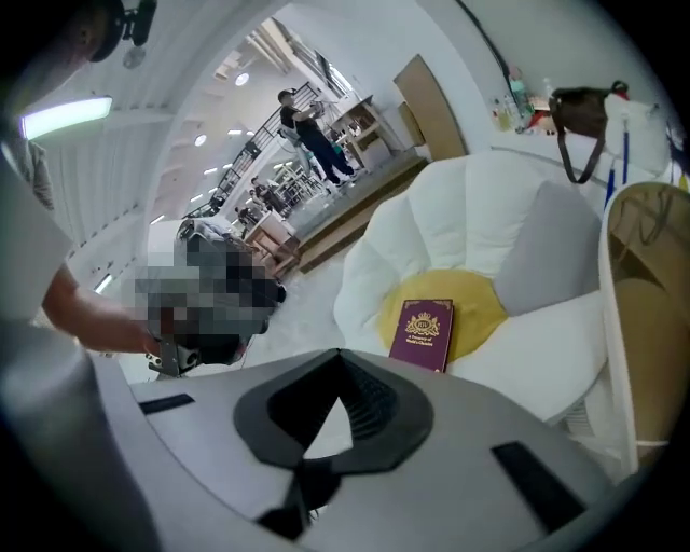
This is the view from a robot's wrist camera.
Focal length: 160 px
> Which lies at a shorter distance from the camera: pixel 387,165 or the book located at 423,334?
The book located at 423,334
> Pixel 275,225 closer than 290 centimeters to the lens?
Yes
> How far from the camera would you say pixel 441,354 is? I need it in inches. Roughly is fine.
13 inches
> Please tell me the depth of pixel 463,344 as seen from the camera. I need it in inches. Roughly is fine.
14 inches
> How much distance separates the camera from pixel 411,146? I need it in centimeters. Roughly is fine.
154 centimeters
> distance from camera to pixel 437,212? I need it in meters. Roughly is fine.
0.51 meters
